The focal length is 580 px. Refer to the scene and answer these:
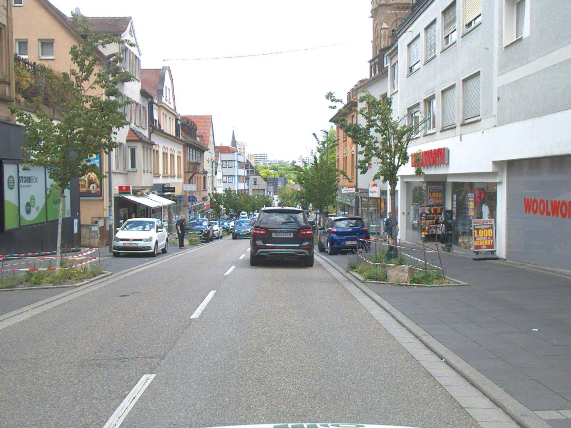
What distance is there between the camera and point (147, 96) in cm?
4055

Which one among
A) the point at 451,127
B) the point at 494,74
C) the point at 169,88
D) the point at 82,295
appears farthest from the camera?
the point at 169,88

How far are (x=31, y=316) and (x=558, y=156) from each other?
12.0 meters

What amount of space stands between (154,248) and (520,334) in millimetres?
17225

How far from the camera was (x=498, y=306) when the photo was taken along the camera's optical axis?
9191 mm

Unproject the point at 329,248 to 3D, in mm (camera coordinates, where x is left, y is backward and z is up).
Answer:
(-1777, -23133, -1305)

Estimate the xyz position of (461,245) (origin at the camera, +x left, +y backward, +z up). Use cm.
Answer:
(-645, -2108, -111)

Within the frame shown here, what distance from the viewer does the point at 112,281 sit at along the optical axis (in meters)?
14.0

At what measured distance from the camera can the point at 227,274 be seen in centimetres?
1432

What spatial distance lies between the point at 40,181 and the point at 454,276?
51.4ft

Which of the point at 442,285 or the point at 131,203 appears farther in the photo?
the point at 131,203

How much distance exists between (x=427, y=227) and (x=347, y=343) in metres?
19.1

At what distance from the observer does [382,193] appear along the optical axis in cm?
3550

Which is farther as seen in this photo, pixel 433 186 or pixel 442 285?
pixel 433 186

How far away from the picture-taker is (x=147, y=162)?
37.3 m

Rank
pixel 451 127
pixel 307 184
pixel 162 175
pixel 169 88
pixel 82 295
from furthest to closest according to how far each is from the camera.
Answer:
pixel 169 88 > pixel 162 175 > pixel 307 184 > pixel 451 127 > pixel 82 295

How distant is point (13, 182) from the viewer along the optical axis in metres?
18.7

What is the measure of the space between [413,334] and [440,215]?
18.4 metres

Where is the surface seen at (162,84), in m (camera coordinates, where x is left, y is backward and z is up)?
(10.20, -47.60, 10.21)

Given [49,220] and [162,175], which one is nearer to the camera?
[49,220]

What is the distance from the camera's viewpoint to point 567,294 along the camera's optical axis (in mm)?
10112

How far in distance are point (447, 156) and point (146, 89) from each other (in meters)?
32.9

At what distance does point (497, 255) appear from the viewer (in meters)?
17.2
